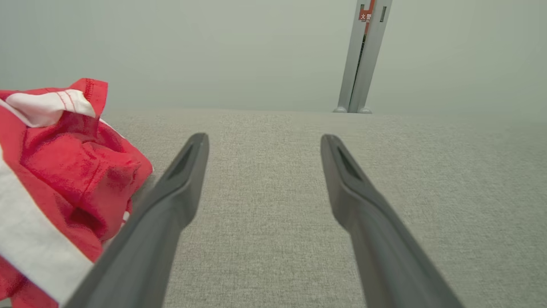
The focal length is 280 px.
Query: What's the distance between the surface at (107, 11) and the garment located at (16, 199)? Report lengths in centimetres. Number only.
Result: 63.2
Query: I want to know how far the garment located at (16, 199) is from the camera. Report lengths in centimetres. Number only.
Result: 13.6
Query: Find the distance between the surface at (544, 181) and the camera. Report lengths in centimetres. Number only.
Result: 32.6
Query: Which is closest to the camera between the surface at (360, 248) and the surface at (528, 51)?
Result: surface at (360, 248)
Query: depth check: the surface at (107, 11) vs the surface at (422, 69), which is farther
Result: surface at (422, 69)
